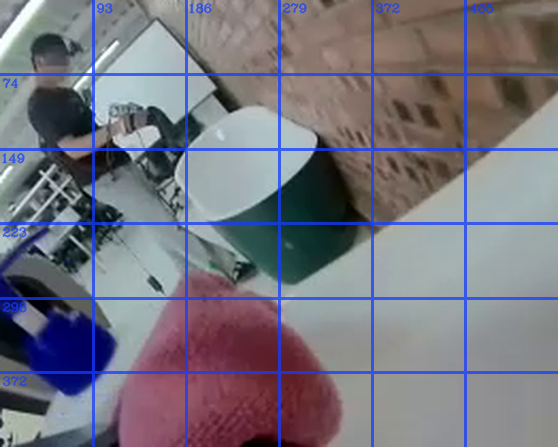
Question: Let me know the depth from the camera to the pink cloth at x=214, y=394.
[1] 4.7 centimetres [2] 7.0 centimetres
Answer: [2]

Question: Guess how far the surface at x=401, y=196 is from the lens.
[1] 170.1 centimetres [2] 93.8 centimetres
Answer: [2]

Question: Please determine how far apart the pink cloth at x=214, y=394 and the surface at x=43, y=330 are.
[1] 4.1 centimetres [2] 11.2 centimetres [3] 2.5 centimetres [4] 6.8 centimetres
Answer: [4]

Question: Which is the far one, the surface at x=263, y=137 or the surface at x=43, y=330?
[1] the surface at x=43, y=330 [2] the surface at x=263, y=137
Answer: [2]

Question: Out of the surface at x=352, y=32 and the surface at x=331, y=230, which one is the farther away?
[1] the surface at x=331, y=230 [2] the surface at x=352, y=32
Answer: [1]

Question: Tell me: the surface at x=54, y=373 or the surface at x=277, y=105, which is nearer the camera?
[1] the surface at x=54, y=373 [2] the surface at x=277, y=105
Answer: [1]

